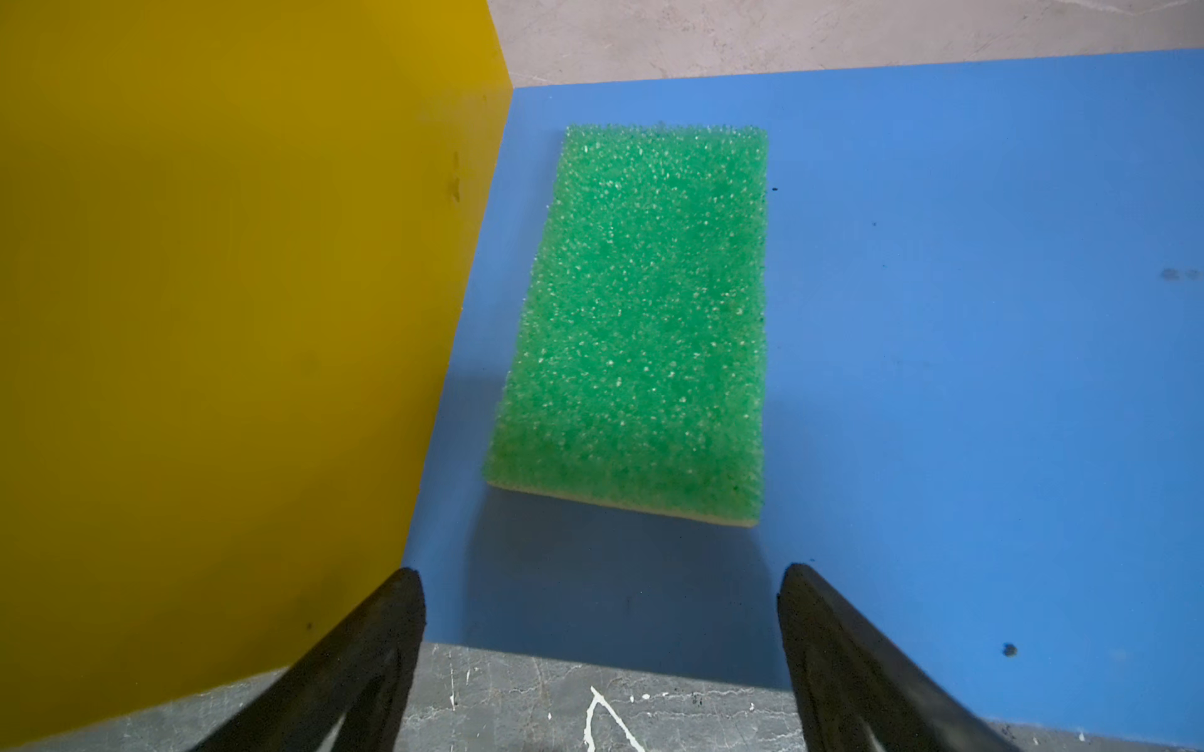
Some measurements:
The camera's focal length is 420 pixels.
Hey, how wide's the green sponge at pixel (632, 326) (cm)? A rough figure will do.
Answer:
Approx. 7 centimetres.
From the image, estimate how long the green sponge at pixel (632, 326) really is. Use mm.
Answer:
Approx. 113 millimetres.
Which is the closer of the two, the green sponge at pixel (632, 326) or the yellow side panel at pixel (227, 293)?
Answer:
The yellow side panel.
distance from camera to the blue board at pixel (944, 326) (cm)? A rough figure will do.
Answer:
Approx. 12 centimetres.
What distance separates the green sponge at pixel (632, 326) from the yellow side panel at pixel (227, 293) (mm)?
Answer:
Approx. 83 millimetres.
